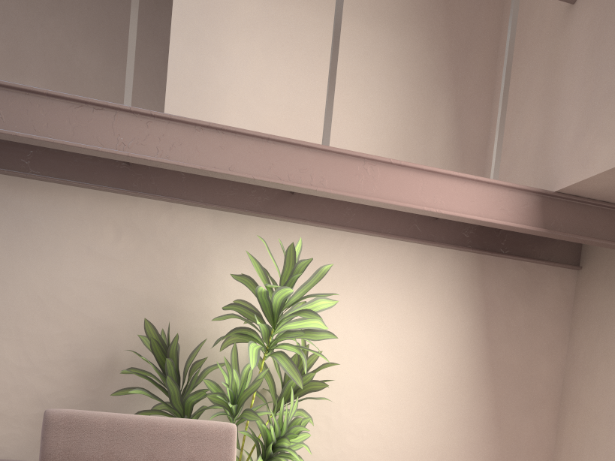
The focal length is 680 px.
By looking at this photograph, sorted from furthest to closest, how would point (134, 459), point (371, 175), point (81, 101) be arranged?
point (371, 175), point (81, 101), point (134, 459)

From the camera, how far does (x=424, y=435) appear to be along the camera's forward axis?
13.0 ft

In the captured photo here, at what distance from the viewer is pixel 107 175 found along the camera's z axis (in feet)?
12.5

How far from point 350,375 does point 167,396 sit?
111cm

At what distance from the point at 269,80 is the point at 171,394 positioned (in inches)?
75.1

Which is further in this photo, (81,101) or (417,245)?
(417,245)

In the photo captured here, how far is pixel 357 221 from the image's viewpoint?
408 cm

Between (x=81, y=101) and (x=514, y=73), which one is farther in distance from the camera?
(x=514, y=73)

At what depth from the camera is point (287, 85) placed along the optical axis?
4.24 m

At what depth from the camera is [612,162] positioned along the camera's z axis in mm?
3174

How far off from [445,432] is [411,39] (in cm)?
232

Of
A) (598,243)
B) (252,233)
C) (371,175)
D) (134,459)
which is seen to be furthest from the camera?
(252,233)

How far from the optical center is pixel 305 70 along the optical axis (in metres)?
4.28

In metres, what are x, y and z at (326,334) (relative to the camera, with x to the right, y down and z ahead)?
(0.08, 0.47, 3.18)

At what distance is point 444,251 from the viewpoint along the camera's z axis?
13.8 feet

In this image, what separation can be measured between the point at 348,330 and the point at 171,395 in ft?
3.89

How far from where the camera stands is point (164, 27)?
593 centimetres

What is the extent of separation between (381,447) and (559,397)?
4.09 feet

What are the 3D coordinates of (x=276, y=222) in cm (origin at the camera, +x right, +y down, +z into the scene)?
(-17, -4, 399)

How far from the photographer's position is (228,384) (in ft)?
10.1

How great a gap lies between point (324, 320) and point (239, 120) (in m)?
1.19

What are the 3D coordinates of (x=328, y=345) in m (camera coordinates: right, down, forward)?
(0.12, 0.65, 3.93)

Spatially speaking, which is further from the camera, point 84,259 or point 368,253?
point 368,253
